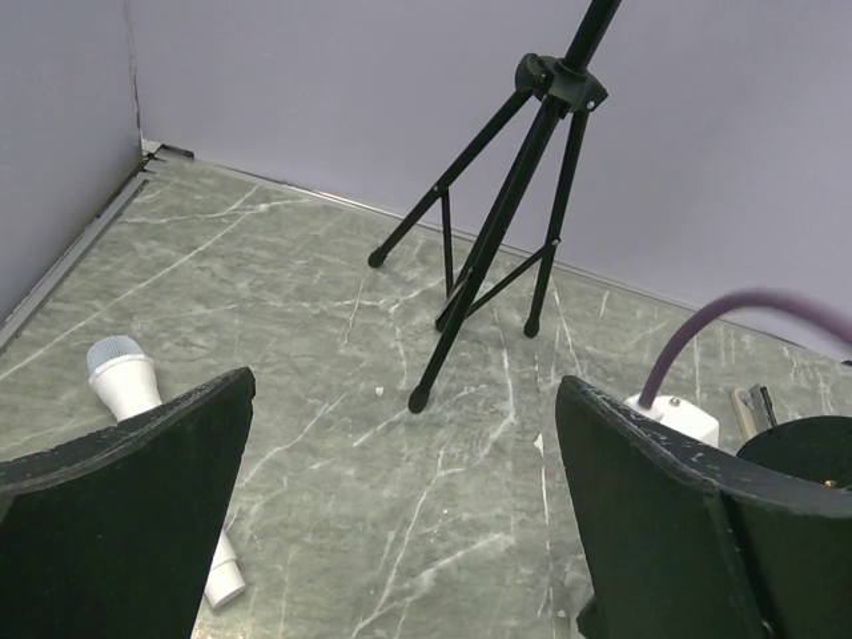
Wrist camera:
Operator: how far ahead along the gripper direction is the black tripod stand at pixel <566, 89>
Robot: Approx. 289 millimetres.
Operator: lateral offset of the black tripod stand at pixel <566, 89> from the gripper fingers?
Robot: 105 millimetres to the right to line up with the black tripod stand at pixel <566, 89>.
